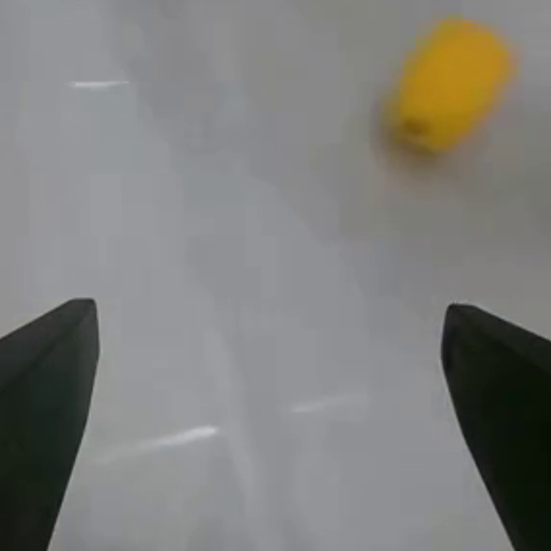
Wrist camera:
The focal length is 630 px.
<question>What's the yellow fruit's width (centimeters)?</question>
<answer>Approximately 3.9 cm</answer>
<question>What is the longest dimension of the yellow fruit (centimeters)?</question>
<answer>Approximately 6.3 cm</answer>
